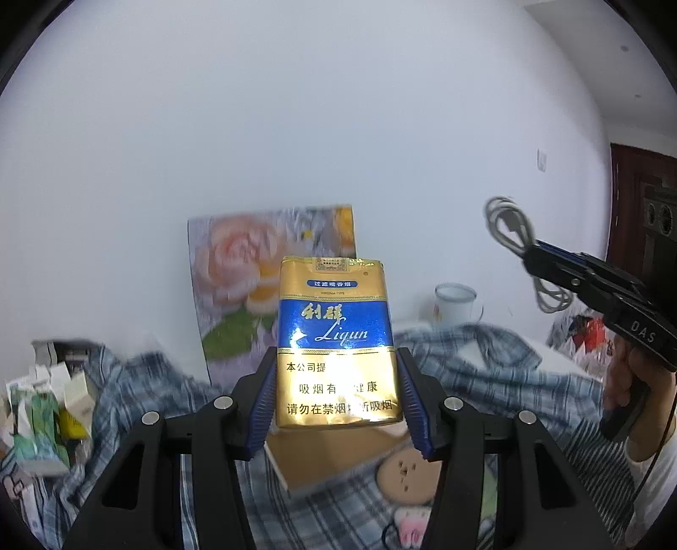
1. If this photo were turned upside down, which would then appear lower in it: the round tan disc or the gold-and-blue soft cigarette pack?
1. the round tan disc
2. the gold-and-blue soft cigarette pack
2.
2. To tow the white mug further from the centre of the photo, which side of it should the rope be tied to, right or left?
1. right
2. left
1.
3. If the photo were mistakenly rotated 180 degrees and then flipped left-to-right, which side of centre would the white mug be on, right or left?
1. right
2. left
1.
